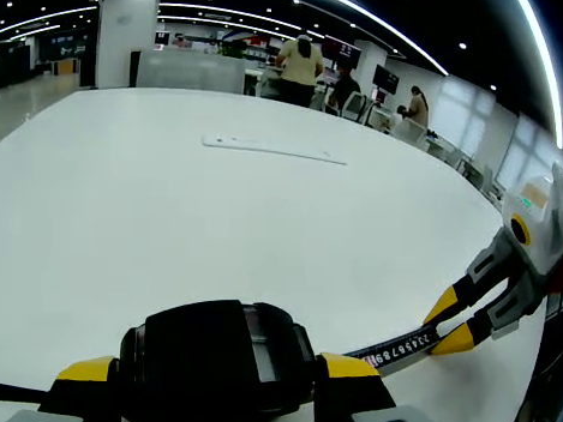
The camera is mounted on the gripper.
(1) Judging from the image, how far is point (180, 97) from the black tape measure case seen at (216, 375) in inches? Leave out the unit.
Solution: 31.0
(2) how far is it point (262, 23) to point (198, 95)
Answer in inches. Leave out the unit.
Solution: 253.6
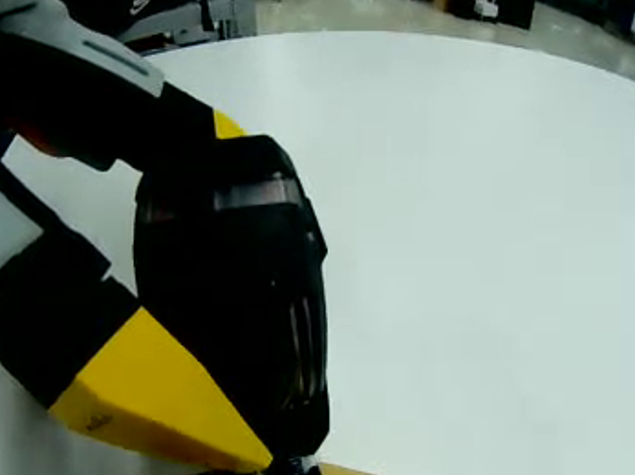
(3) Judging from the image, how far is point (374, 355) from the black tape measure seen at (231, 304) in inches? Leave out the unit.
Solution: 3.4
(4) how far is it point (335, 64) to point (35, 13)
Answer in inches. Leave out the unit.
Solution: 12.1
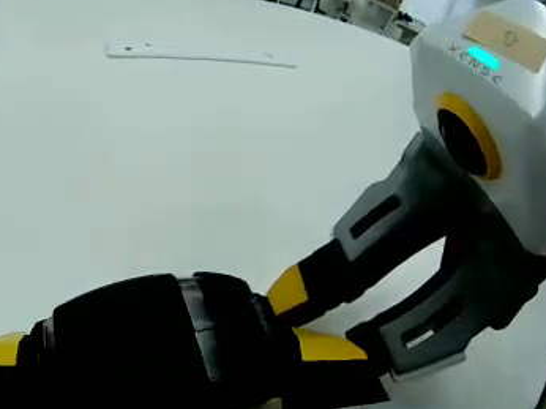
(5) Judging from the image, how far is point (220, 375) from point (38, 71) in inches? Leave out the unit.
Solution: 14.3
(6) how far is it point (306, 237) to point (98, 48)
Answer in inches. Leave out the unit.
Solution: 14.0
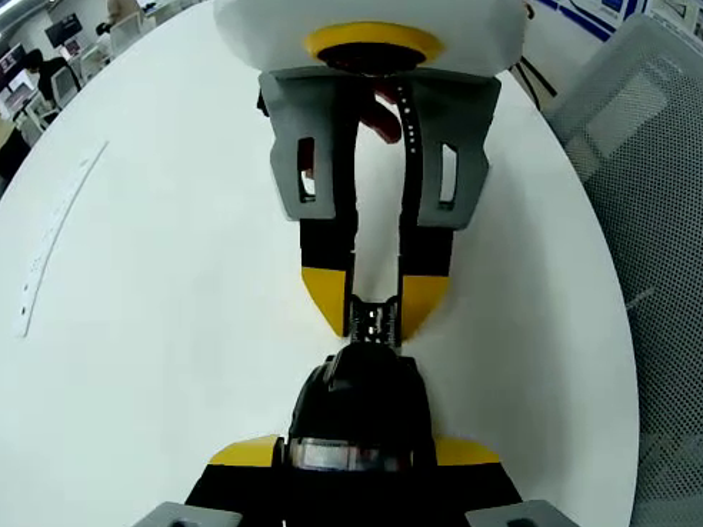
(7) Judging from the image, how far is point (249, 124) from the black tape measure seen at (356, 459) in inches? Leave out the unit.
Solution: 12.0
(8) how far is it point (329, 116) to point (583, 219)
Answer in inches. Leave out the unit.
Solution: 8.6
